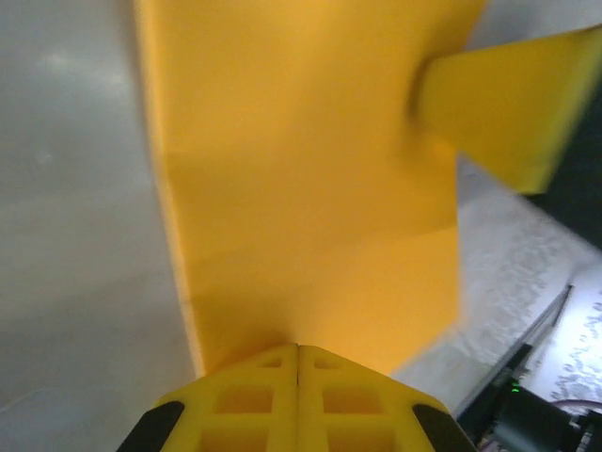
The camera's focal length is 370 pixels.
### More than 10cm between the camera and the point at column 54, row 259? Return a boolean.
false

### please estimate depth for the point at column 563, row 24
15.9cm

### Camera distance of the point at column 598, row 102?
7.0cm

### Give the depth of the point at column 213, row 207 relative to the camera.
6.9cm

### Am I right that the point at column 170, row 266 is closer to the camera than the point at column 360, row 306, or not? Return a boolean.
true

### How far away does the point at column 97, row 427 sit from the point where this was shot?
6.8cm

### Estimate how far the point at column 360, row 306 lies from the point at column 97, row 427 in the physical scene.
7.9cm

